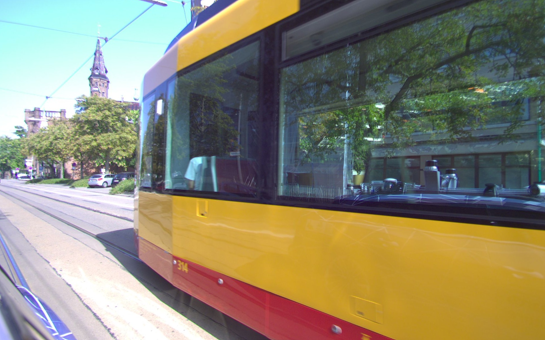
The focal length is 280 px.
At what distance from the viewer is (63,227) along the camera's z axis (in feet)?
25.7

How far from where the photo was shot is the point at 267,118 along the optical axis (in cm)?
203

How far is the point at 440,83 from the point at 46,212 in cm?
1408

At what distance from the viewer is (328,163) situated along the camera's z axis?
15.0 ft

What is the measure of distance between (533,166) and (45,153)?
202 feet

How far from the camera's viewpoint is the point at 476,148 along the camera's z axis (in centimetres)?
334

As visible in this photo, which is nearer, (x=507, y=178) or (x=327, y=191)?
(x=507, y=178)

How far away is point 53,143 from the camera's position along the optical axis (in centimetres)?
4687

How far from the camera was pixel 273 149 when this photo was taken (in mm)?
2142

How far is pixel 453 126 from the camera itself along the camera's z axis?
3.46m

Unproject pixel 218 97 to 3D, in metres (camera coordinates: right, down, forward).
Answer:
(-0.51, -0.66, 2.65)

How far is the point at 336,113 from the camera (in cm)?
448

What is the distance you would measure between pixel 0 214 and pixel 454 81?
597 inches

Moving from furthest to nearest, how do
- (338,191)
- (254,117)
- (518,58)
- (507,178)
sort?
1. (338,191)
2. (518,58)
3. (254,117)
4. (507,178)

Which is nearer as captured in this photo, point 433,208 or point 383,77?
point 383,77

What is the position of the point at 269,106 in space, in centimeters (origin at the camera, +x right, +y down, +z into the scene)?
(-2, -47, 214)

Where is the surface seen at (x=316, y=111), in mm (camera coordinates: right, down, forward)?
(741, -959, 4802)

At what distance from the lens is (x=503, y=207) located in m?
3.06

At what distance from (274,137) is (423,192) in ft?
8.56

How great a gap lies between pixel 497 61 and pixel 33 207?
1720 cm

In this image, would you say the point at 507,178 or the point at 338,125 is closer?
the point at 507,178

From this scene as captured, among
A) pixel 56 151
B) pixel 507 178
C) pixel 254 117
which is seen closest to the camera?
pixel 507 178

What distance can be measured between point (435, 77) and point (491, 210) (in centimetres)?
157
